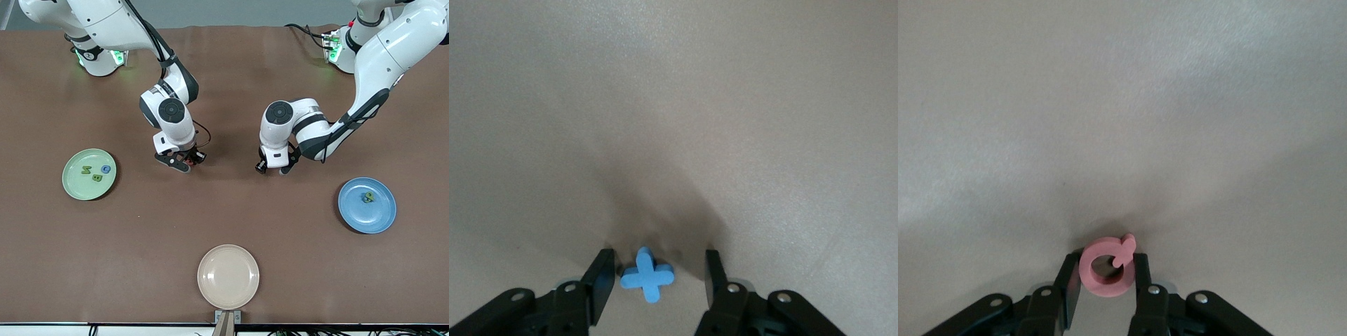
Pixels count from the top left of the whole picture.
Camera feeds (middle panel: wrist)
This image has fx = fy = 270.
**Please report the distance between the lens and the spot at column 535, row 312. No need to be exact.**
0.11 metres

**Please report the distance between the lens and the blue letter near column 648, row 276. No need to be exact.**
0.15 metres

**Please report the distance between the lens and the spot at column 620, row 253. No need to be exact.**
0.16 metres

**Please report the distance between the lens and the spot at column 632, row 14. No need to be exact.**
0.14 metres

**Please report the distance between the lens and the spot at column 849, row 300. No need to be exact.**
0.16 metres

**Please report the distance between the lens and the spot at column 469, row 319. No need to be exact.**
0.09 metres

